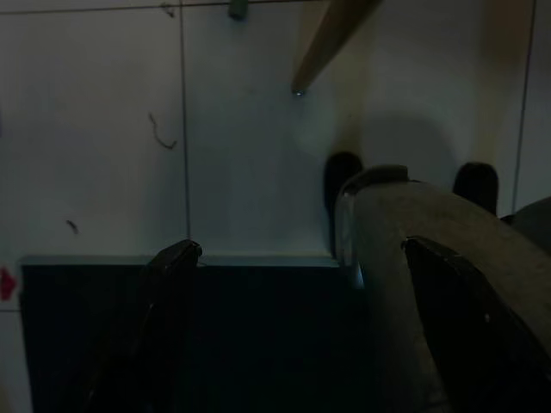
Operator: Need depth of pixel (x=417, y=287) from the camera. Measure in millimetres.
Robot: about 105 millimetres
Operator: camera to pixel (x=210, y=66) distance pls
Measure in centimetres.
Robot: about 61.1 centimetres
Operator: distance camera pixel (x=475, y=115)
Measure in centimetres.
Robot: about 59.9 centimetres
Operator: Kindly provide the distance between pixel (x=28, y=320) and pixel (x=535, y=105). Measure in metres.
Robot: about 1.042 metres
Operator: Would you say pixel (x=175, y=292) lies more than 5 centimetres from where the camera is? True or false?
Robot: true
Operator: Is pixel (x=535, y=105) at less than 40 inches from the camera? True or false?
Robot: true
